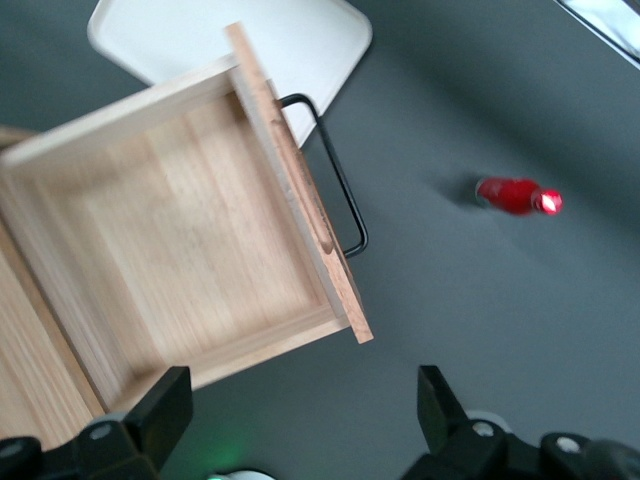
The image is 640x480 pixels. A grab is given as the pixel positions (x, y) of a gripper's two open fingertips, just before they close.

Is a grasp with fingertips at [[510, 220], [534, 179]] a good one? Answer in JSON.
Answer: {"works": false, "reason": "slips"}

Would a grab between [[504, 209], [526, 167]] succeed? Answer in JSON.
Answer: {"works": false, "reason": "misses"}

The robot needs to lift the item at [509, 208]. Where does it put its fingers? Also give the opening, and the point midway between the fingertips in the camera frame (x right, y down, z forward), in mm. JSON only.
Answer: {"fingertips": [[528, 218], [538, 177]], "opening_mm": 52, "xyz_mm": [260, -53, 478]}

